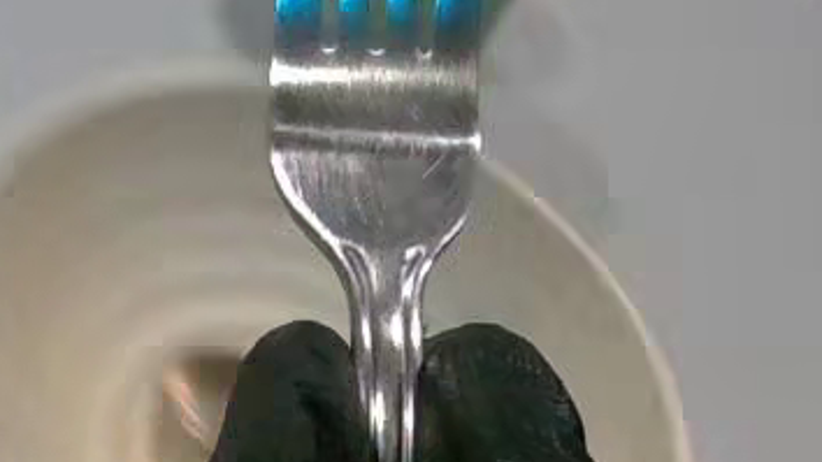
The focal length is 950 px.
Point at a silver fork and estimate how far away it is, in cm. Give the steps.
Pixel: (375, 140)
Edges: (270, 155), (477, 161)
Size in pixels = sqrt((477 - 270)^2 + (161 - 155)^2) = 207 px
Real size: about 2.5 cm
Distance from the camera = focal length * real size / size in pixels = 950 * 2.5 / 207 = 11.5 cm
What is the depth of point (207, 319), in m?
0.237
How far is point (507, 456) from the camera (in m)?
0.072
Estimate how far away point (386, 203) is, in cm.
11.0
